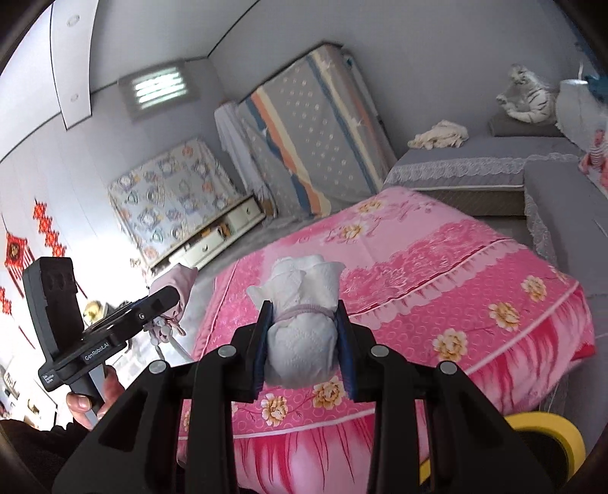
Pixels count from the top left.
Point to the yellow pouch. not in this picture
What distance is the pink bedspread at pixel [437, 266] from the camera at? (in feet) 1.2
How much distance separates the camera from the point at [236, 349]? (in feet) 0.3
